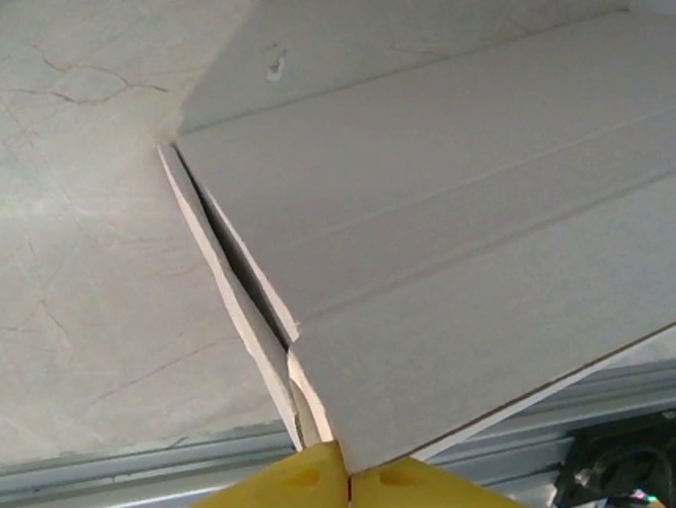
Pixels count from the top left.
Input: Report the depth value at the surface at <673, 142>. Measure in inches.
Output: 5.1in
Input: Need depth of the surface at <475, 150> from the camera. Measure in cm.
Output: 14.8cm
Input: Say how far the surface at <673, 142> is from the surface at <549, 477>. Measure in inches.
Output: 13.8in
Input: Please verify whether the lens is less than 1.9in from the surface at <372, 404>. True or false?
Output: false
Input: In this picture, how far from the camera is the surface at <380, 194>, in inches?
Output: 5.4in
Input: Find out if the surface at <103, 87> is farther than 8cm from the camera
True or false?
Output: true
